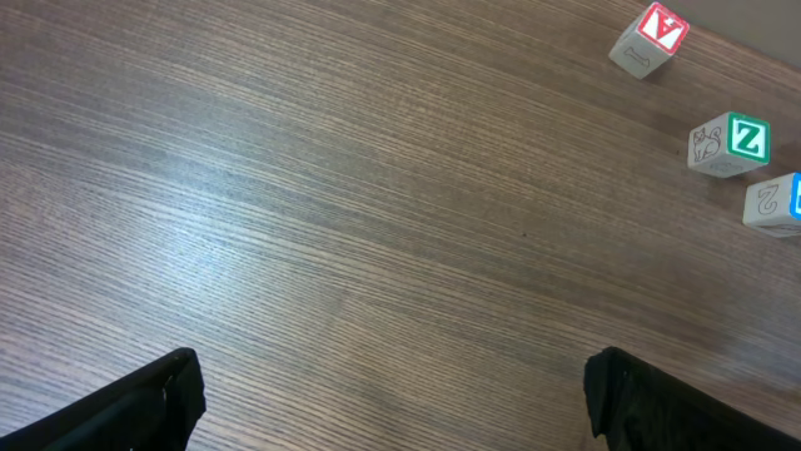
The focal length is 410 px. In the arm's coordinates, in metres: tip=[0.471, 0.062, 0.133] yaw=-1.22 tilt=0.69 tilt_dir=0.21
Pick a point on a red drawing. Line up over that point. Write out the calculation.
Red drawing: pixel (663, 26)
Spot straight below the gripper: (370, 339)
Error right in the image ≈ 0.186 m
Error up in the image ≈ 0.199 m
Image right, in the arm's axes = (cos(yaw), sin(yaw)) = (cos(-1.22), sin(-1.22)) = (0.344, -0.939)
Image up, in the arm's axes = (-sin(yaw), cos(yaw)) = (0.939, 0.344)
Move = error right × image right + error up × image up = 0.186 × (0.344, -0.939) + 0.199 × (0.939, 0.344) = (0.251, -0.106) m
Target = tip + move = (0.471, 0.062) + (0.251, -0.106) = (0.722, -0.044) m
Length of the move = √(0.251² + (-0.106)²) = 0.272 m
Lined up to begin with (within 0.02 m)? 0.272 ≥ 0.02, so no
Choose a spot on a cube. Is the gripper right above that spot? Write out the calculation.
Cube: pixel (730, 142)
Spot straight below the gripper: (370, 339)
Error right in the image ≈ 0.221 m
Error up in the image ≈ 0.121 m
Image right, in the arm's axes = (cos(yaw), sin(yaw)) = (cos(-1.22), sin(-1.22)) = (0.344, -0.939)
Image up, in the arm's axes = (-sin(yaw), cos(yaw)) = (0.939, 0.344)
Move = error right × image right + error up × image up = 0.221 × (0.344, -0.939) + 0.121 × (0.939, 0.344) = (0.190, -0.166) m
Target = tip + move = (0.471, 0.062) + (0.190, -0.166) = (0.661, -0.104) m
Length of the move = √(0.190² + (-0.166)²) = 0.252 m
Lined up (within 0.02 m)? 0.252 ≥ 0.02, so no
